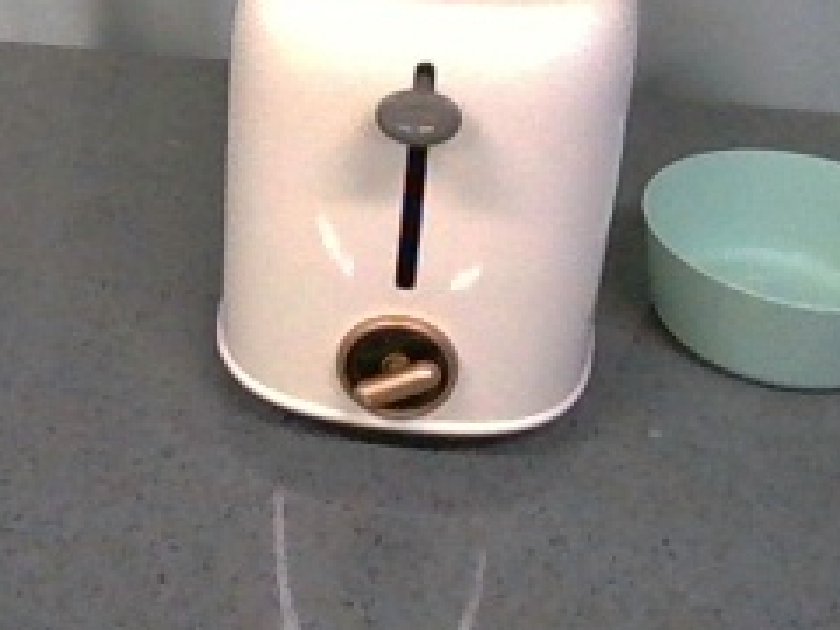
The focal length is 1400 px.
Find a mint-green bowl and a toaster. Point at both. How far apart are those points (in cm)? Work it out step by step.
Mint-green bowl: at (796, 267), depth ~ 58.5 cm
Toaster: at (425, 99), depth ~ 39.0 cm
Offset in the image plane ~ 18.8 cm
Depth offset = 58.5 - 39.0 = 19.5 cm
Total distance = sqrt(offset in the image plane**2 + depth offset**2) = sqrt(18.8**2 + 19.5**2) = 27.1 cm
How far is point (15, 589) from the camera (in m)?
0.425
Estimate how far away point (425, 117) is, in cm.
38.4
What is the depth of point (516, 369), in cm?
45.5
